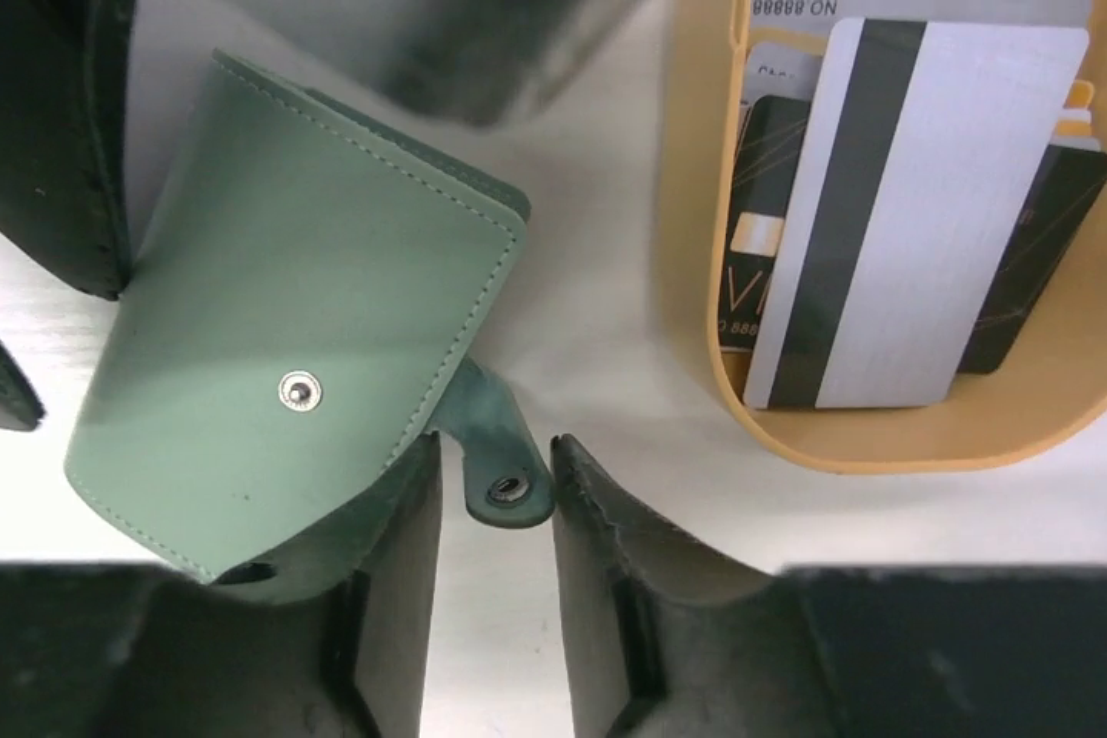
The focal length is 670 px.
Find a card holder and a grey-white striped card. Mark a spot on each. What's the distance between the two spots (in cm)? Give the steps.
Card holder: at (334, 242), depth ≈ 13.1 cm
Grey-white striped card: at (941, 93), depth ≈ 13.2 cm
Offset across the image ≈ 12.5 cm
Depth offset = 13.2 - 13.1 = 0.1 cm
Distance = √(offset across the image² + depth offset²) = √(12.5² + 0.1²) = 12.5 cm
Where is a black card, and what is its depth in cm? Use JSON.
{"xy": [1072, 176], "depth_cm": 14.5}
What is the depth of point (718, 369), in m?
0.131
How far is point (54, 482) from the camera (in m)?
0.170
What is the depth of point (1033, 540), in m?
0.204
